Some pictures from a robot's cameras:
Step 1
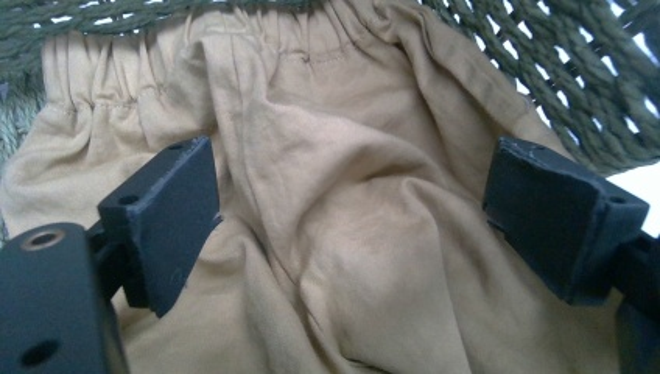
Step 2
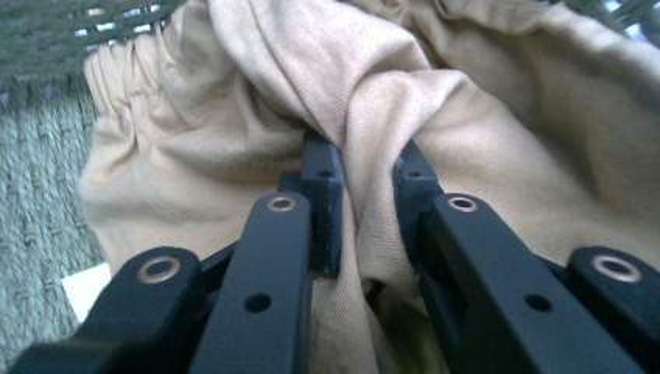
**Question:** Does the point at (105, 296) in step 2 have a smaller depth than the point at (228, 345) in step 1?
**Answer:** yes

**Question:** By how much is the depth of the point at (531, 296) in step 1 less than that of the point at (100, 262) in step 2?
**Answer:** 37mm

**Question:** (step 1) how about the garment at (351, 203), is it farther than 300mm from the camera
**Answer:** no

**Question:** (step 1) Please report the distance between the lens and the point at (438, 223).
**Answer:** approximately 136mm

